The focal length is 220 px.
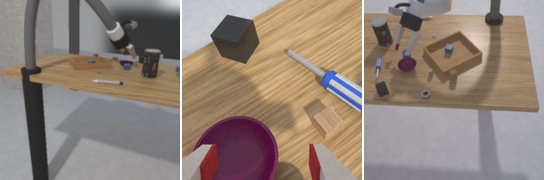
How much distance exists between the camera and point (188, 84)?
27.3 centimetres

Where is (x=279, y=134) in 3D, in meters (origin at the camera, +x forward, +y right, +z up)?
(0.219, 0.007, -0.045)

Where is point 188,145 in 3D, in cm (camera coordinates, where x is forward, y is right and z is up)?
(22.9, -8.8, -5.8)

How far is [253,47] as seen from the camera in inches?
11.09

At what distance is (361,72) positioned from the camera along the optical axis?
24.2cm

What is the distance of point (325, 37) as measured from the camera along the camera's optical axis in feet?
0.91

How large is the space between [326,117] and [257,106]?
0.08 m

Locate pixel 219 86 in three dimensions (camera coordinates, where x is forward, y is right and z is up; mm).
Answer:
(264, -64, 5)

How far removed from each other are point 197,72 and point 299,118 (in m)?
0.15

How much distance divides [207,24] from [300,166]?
4.781 ft

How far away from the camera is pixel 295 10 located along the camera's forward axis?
1.034 ft

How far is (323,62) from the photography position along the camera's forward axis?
0.846ft

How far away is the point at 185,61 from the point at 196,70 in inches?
1.00

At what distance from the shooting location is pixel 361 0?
0.999 ft

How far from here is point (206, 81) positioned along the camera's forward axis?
27.1 centimetres

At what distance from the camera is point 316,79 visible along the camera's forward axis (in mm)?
247
